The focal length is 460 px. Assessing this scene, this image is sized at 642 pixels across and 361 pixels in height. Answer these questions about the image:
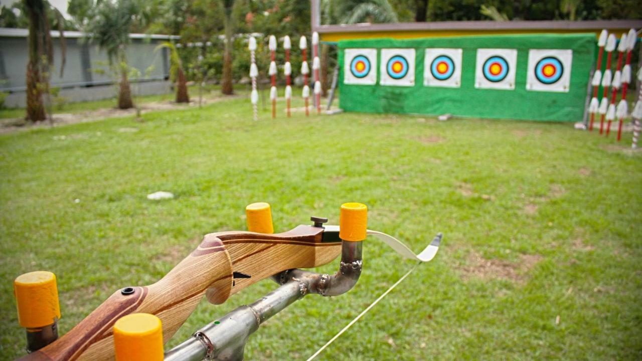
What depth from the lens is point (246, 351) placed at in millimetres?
2037

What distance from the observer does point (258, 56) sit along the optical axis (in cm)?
1445

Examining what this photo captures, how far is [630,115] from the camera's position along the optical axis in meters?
8.84

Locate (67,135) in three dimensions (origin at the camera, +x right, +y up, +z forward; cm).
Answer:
(-419, 74, 762)

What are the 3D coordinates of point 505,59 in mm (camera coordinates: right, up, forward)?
(3221, 2111, 8023)

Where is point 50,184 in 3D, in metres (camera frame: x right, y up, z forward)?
(-2.75, -0.04, 4.68)

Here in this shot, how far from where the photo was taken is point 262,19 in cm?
1694

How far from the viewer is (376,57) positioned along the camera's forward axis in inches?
355

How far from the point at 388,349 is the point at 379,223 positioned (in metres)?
1.40

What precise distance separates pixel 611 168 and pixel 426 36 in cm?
517

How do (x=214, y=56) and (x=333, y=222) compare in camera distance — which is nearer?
(x=333, y=222)

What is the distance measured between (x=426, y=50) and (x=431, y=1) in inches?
367

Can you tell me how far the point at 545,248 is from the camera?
3.00 meters

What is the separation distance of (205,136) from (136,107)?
5.57 metres

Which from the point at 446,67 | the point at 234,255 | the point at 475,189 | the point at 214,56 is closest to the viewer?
the point at 234,255

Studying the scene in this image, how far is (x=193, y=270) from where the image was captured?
1.87 ft

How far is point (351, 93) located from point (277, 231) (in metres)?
6.59

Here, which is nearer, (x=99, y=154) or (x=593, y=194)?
(x=593, y=194)

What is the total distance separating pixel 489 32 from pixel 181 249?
771cm

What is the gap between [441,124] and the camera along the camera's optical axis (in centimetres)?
788

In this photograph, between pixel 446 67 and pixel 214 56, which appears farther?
pixel 214 56

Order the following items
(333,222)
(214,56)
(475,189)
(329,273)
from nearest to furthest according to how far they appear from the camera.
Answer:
(329,273), (333,222), (475,189), (214,56)

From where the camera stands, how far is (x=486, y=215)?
3.57m
